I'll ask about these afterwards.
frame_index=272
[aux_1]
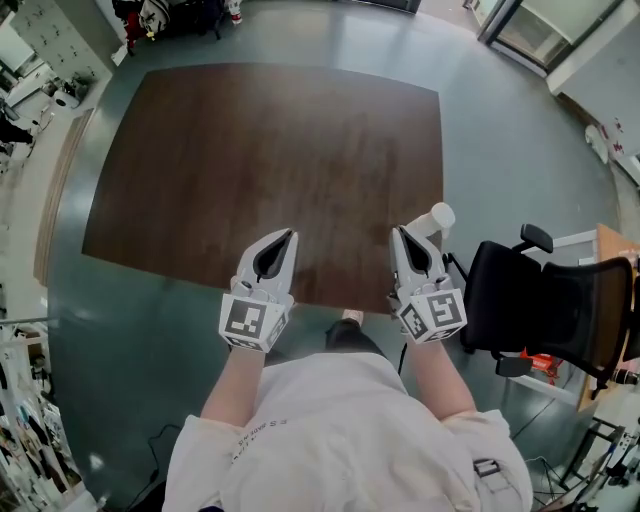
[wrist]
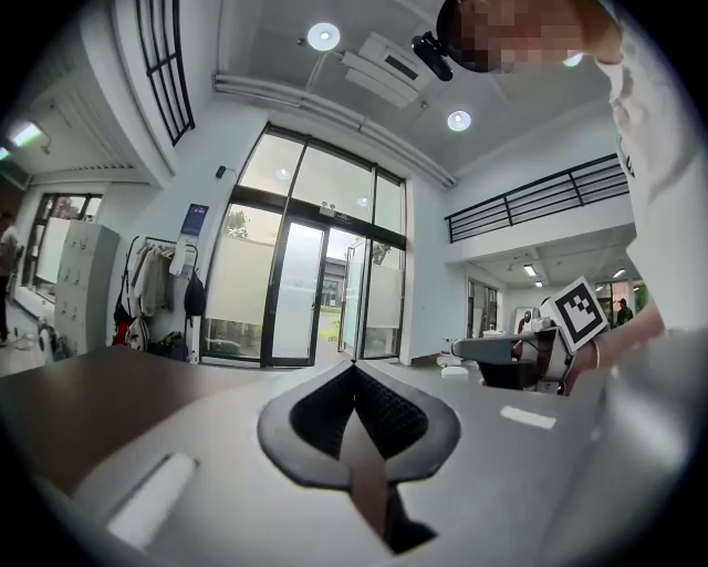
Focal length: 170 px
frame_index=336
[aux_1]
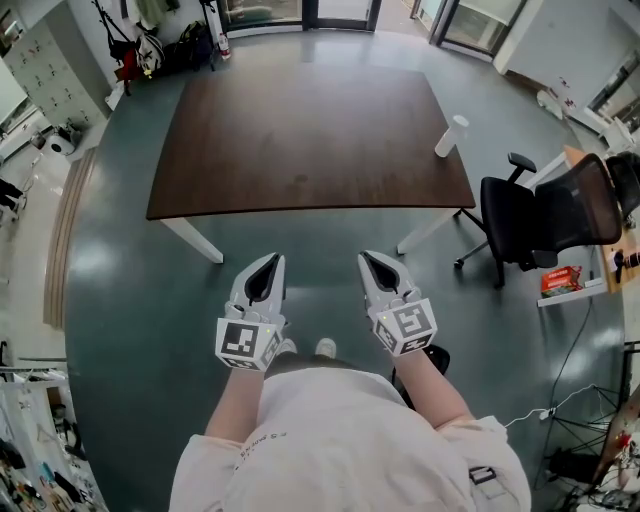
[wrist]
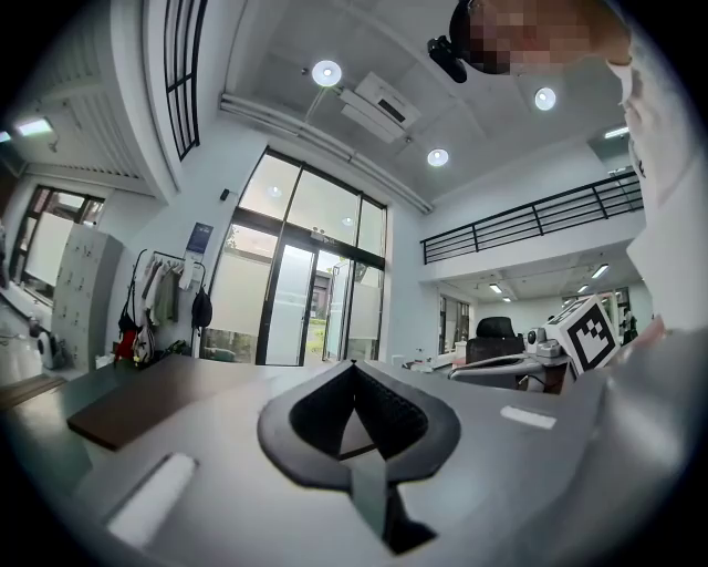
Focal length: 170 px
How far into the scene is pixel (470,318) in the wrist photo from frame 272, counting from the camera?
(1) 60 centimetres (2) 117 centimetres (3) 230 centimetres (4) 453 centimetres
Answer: (4) 453 centimetres
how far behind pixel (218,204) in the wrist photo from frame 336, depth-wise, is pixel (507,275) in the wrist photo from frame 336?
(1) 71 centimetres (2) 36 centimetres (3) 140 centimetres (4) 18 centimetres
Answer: (3) 140 centimetres
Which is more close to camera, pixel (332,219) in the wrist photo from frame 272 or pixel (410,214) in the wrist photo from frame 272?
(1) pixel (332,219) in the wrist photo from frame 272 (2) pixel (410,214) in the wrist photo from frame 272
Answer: (1) pixel (332,219) in the wrist photo from frame 272
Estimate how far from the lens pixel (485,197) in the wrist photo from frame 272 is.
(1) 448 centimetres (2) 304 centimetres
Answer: (2) 304 centimetres
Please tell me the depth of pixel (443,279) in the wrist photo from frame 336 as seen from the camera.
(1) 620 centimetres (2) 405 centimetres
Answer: (2) 405 centimetres
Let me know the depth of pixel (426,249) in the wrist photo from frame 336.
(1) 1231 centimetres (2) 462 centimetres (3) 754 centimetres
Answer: (2) 462 centimetres
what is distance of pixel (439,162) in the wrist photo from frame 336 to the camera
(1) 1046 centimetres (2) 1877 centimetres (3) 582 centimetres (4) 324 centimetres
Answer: (4) 324 centimetres
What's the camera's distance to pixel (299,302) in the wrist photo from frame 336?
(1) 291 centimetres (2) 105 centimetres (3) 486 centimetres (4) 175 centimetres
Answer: (1) 291 centimetres
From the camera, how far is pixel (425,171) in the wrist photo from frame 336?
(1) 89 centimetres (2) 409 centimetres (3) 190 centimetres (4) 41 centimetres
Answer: (2) 409 centimetres
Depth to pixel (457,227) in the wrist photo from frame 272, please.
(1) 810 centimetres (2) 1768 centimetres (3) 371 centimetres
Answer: (3) 371 centimetres
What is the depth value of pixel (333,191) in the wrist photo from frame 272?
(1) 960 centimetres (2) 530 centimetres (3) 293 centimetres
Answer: (3) 293 centimetres
